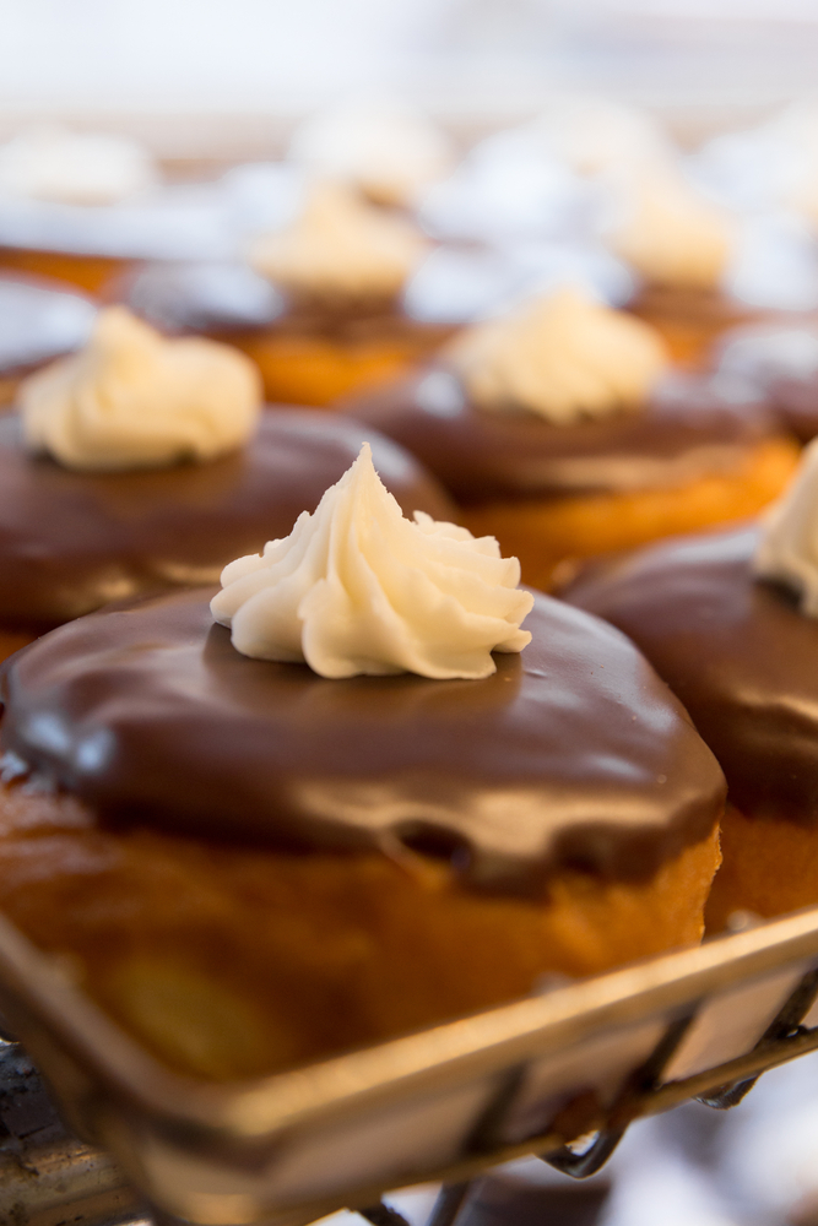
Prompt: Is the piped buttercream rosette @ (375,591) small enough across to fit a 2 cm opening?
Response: No.

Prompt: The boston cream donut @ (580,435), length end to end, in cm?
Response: 8.4 cm.

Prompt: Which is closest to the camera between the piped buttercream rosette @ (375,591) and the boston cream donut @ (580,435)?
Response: The piped buttercream rosette.

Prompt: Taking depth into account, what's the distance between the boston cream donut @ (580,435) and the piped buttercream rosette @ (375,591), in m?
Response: 0.125 m.

